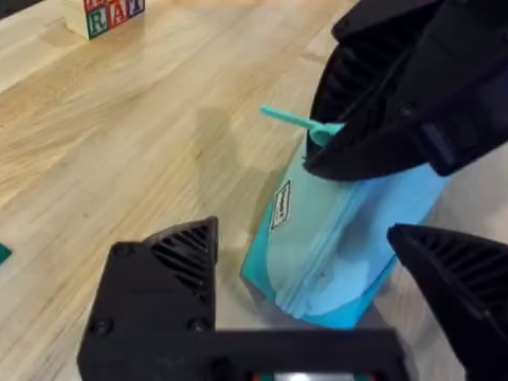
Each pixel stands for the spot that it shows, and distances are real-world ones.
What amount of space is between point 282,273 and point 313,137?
0.077 m

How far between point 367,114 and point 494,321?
8.3 cm

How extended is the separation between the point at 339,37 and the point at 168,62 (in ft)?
0.796

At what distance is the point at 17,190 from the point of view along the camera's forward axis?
0.259m

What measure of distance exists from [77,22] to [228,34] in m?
0.161

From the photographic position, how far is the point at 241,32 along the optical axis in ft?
1.457

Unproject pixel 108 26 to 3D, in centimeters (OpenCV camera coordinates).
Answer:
(-15.2, -17.1, 39.4)

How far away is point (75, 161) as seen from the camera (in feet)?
0.934

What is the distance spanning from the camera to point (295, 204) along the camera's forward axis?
0.223 meters

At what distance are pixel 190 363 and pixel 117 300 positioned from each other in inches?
1.32

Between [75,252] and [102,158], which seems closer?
[75,252]

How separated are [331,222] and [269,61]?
0.884ft

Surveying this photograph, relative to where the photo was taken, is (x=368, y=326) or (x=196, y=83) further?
(x=196, y=83)

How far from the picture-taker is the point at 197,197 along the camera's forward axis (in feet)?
0.940

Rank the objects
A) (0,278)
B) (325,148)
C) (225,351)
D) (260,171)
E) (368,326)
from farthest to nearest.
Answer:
(260,171) > (368,326) > (0,278) > (325,148) > (225,351)

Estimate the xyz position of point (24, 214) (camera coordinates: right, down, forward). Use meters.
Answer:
(-0.155, 0.016, 0.249)

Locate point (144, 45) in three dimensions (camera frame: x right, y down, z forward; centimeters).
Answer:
(-11.3, -14.9, 39.2)

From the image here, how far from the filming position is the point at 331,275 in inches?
8.23

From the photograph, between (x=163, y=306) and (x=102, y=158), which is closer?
(x=163, y=306)

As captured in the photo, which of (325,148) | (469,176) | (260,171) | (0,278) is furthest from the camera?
(469,176)

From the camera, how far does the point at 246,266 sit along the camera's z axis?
0.248 m

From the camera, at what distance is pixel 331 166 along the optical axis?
0.543 feet

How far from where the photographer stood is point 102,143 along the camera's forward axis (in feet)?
0.988
